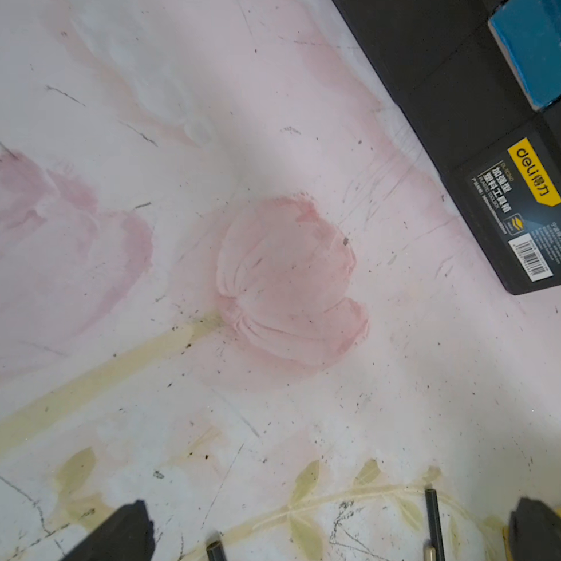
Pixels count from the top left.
How far is the yellow tag @ [532, 169] from the tool's pointing line, up or down, in the wrist camera image? -> Shift 0.043 metres up to line up.
Horizontal alignment with the white barcode sticker @ [528, 253] requires moving which way, left or right? -> Looks like right.
How far left/right must the TCP travel to sit in line with the yellow tag @ [532, 169]? -> Probably 0.154 metres to the right.
Fingertips to the black pencil @ [429, 494]: how far? -> About 0.198 metres straight-line.
